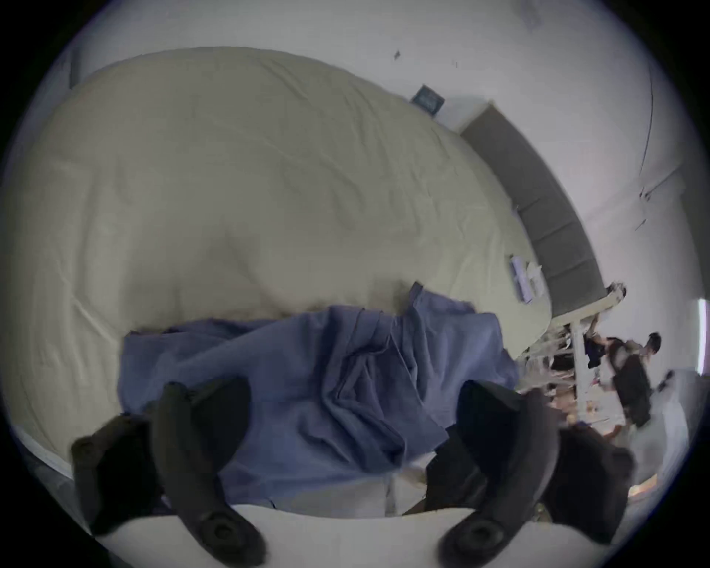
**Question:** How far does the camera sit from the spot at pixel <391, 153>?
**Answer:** 35.0 centimeters

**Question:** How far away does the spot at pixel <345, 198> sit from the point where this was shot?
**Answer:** 24.3 centimeters

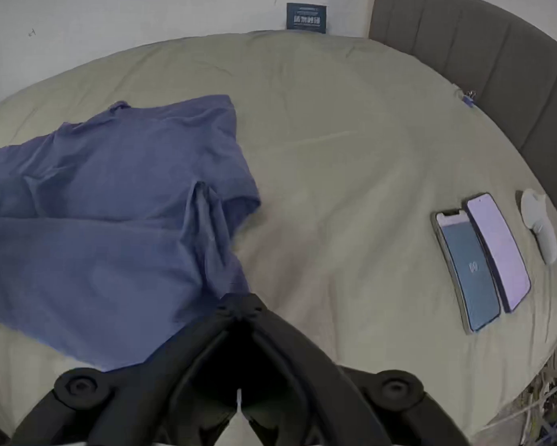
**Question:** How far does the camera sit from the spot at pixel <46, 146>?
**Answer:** 21.3 centimeters

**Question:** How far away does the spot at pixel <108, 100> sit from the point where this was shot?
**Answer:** 31.6 centimeters

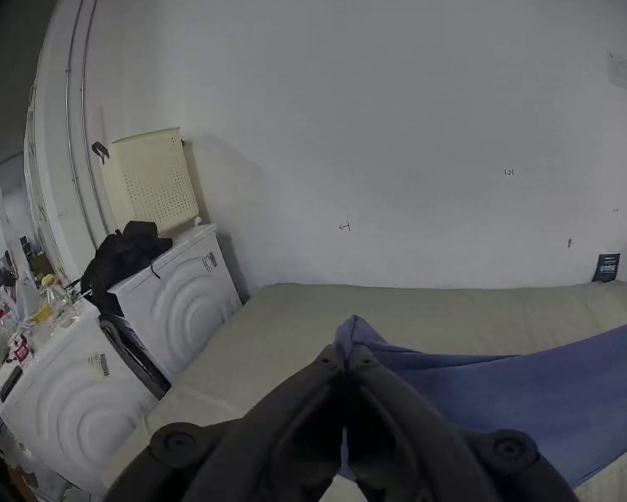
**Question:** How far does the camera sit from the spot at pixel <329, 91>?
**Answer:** 74.2 centimeters

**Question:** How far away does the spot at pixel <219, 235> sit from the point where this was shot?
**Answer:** 124.7 centimeters

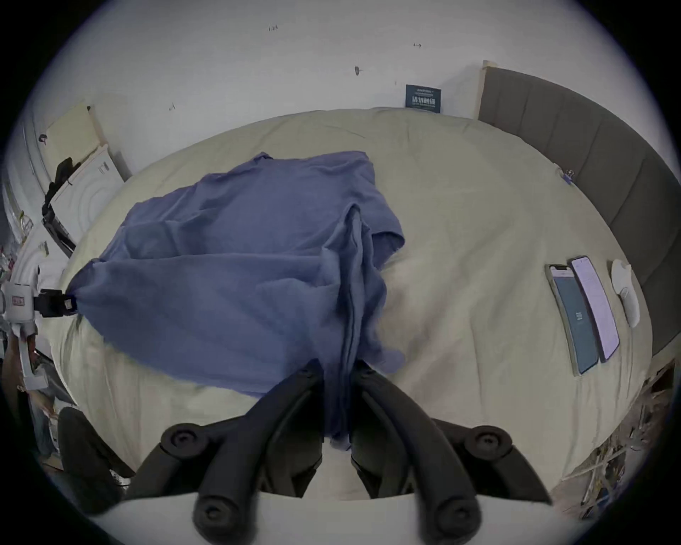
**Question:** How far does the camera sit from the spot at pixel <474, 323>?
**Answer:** 14.5 centimeters

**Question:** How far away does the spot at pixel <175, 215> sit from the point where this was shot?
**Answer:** 24.1 centimeters

